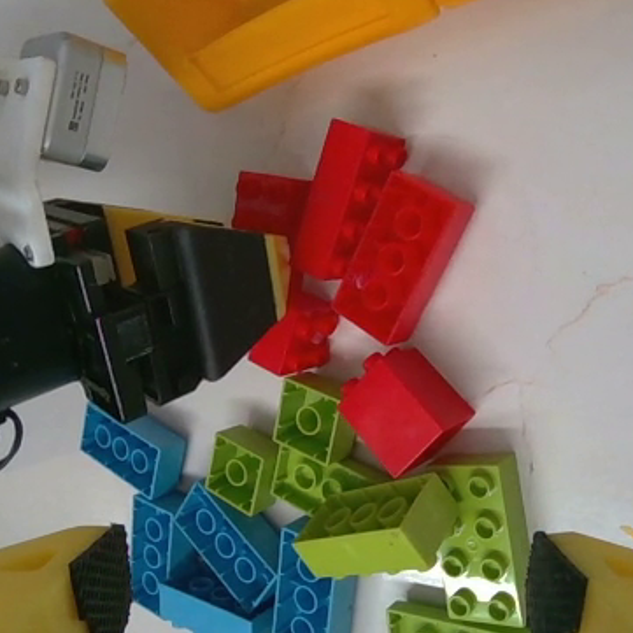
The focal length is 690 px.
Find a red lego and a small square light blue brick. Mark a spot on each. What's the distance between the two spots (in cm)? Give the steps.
Red lego: pixel (402, 405), depth ≈ 26.9 cm
Small square light blue brick: pixel (141, 453), depth ≈ 37.4 cm
Offset across the image ≈ 13.5 cm
Depth offset = 37.4 - 26.9 = 10.5 cm
Distance = sqrt(offset across the image^2 + depth offset^2) = sqrt(13.5^2 + 10.5^2) = 17.1 cm
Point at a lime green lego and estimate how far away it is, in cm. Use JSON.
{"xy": [386, 528], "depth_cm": 26.2}
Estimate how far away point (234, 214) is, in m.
0.323
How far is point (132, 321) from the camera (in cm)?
23.3
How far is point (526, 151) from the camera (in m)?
0.265
